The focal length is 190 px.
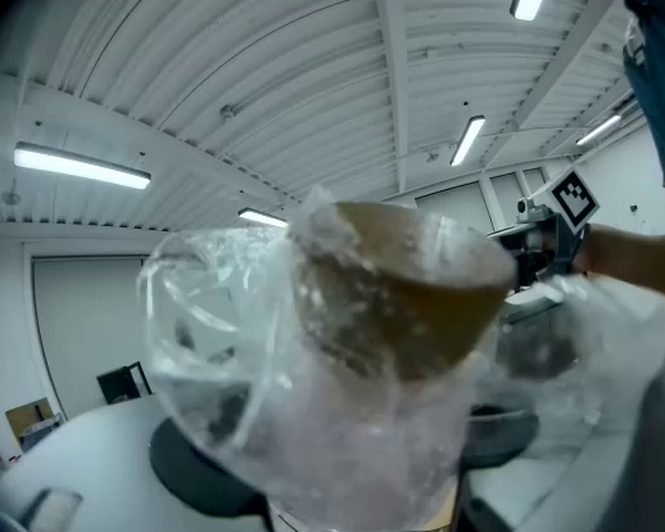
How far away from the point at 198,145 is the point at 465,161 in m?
4.526

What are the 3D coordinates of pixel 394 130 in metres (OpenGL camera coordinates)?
(0.707, 1.669, -2.025)

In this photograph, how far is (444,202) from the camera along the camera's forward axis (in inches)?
150.05

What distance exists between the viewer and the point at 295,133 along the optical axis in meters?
1.881

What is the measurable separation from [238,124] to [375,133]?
155.8 centimetres

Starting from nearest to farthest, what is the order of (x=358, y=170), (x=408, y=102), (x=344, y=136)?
(x=408, y=102), (x=344, y=136), (x=358, y=170)

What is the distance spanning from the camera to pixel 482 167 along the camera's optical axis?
3242 mm

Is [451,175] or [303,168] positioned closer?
[303,168]

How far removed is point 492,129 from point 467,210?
1.902 metres

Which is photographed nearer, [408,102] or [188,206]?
[408,102]

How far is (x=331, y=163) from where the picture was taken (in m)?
2.644

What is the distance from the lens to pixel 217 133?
5.014 feet

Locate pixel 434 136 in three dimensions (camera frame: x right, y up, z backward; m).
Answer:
(1.423, 1.928, -2.312)

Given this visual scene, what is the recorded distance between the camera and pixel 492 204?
11.093 ft

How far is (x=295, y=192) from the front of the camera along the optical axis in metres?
3.195

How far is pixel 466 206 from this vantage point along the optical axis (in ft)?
12.003

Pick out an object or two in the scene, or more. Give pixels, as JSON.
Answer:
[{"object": "container", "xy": [374, 379]}]

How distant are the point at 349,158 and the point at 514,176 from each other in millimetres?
4193
